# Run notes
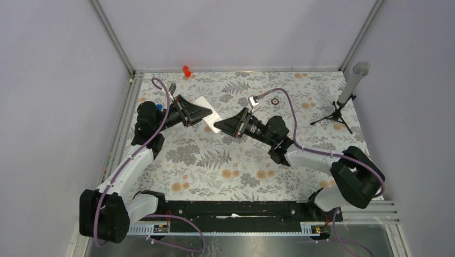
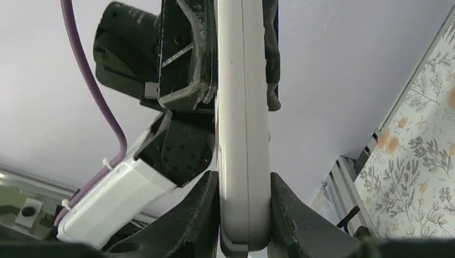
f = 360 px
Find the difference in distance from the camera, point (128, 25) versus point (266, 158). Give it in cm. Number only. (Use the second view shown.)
17.2

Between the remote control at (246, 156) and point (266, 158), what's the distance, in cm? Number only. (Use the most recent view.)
0.7

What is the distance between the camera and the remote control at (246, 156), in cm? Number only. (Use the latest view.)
11.5

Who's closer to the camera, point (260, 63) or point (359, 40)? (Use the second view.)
point (260, 63)

